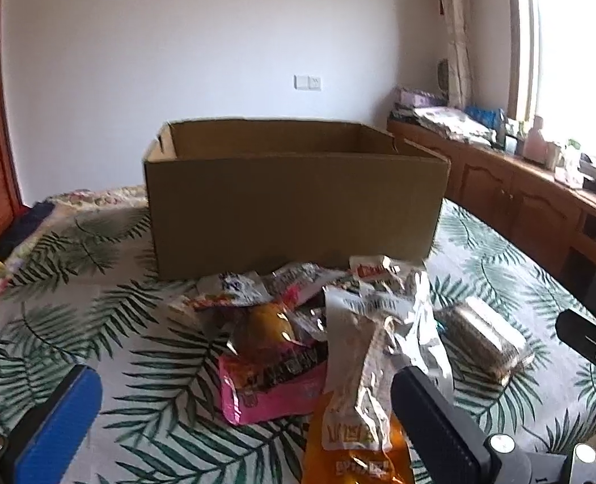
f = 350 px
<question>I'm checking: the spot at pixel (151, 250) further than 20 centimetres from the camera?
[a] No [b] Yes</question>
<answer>[b] Yes</answer>
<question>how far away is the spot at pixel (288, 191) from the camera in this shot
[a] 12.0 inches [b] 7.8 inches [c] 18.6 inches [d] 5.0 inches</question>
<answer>[a] 12.0 inches</answer>
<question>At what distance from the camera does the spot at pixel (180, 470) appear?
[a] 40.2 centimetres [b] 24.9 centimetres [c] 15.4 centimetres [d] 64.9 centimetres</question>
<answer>[c] 15.4 centimetres</answer>
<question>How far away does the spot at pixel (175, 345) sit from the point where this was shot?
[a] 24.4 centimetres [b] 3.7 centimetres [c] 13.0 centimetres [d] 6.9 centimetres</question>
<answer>[a] 24.4 centimetres</answer>
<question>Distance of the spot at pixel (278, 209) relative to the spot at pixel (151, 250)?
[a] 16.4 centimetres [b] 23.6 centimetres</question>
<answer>[a] 16.4 centimetres</answer>
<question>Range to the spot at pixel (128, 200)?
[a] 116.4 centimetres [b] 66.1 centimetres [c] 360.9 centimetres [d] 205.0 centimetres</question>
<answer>[a] 116.4 centimetres</answer>
